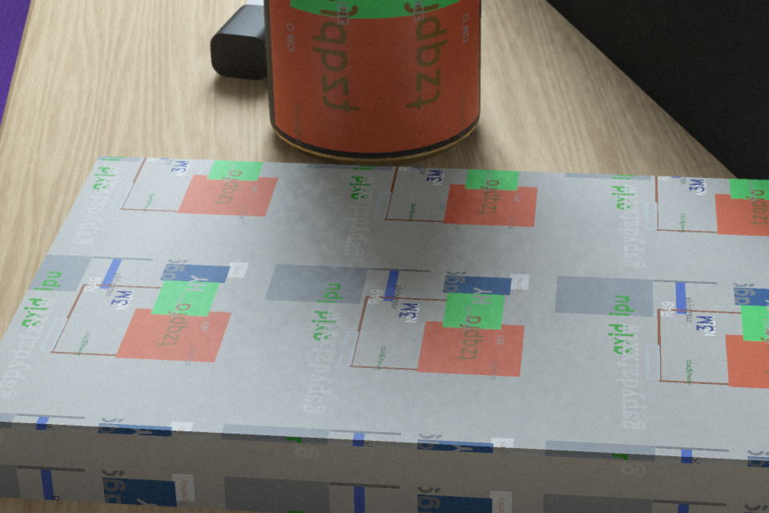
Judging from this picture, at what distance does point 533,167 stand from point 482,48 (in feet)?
0.29

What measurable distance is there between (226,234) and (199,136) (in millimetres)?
103

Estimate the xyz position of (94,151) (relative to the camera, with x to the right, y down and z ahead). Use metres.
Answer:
(-0.089, -0.032, 0.596)

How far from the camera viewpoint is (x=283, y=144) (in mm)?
598

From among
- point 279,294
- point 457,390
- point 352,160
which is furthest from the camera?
point 352,160

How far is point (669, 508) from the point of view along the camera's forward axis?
0.42m

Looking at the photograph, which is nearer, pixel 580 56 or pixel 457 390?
pixel 457 390

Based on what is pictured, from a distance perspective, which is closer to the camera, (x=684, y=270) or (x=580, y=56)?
(x=684, y=270)

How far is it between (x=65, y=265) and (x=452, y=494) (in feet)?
0.42

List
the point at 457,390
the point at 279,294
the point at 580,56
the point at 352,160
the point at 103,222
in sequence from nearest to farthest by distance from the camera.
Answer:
the point at 457,390 < the point at 279,294 < the point at 103,222 < the point at 352,160 < the point at 580,56

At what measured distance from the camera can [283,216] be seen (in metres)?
0.52

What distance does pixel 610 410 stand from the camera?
1.422 feet

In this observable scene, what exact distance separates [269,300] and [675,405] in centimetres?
10.6

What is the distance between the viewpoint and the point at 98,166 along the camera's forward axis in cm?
54.2

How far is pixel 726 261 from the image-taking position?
490mm

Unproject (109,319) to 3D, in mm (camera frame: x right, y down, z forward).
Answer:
(-67, 15, 471)

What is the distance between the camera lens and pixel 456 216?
514 mm

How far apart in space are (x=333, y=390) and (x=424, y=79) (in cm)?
15.3

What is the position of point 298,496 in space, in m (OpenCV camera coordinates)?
(-0.019, 0.054, 0.434)

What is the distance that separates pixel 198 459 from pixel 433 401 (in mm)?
55

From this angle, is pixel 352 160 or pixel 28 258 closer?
pixel 28 258

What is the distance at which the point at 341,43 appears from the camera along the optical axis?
56.0 centimetres

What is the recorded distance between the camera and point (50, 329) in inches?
18.42
